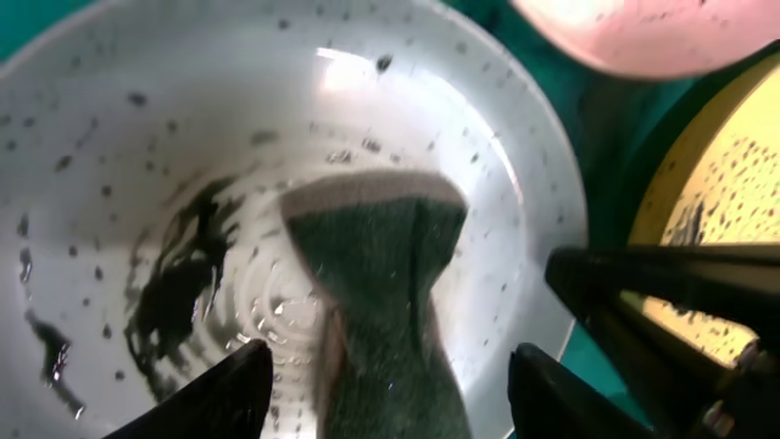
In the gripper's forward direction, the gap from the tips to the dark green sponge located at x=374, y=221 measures 2.4 centimeters.
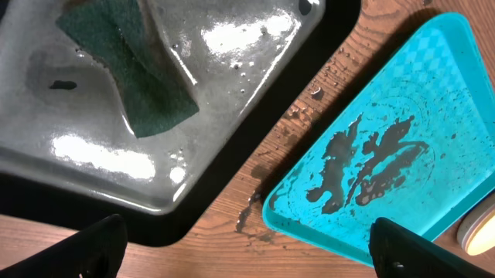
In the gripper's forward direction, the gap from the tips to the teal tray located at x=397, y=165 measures 22.6 centimeters.
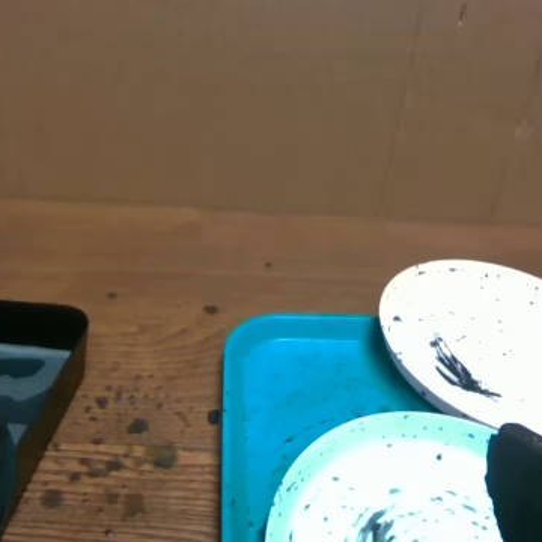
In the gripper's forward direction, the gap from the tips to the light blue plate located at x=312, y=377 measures 21.2 centimeters.
